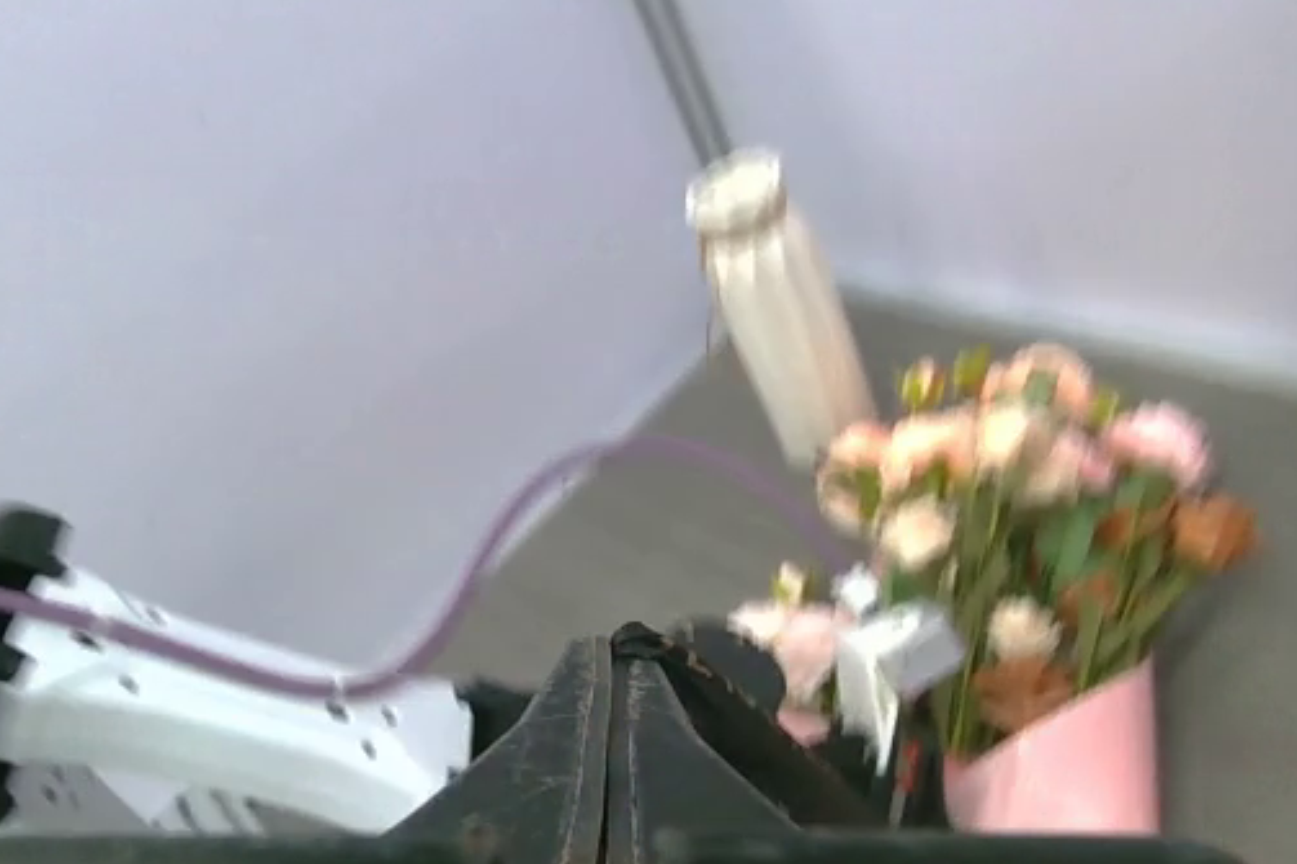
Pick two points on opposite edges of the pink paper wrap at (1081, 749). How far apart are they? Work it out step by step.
Real size ~ 8.5 cm
Endpoints: (984, 753), (1157, 746)
Size in pixels = sqrt((1157 - 984)**2 + (753 - 746)**2) = 173 px
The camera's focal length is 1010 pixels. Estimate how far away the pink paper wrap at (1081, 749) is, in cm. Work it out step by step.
Depth = focal length * real size / size in pixels = 1010 * 8.5 / 173 = 49.6 cm
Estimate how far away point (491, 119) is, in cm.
83.6
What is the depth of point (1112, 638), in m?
0.54
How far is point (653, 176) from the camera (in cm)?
94.8
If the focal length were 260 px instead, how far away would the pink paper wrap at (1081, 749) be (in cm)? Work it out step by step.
Depth = focal length * real size / size in pixels = 260 * 8.5 / 173 = 12.8 cm
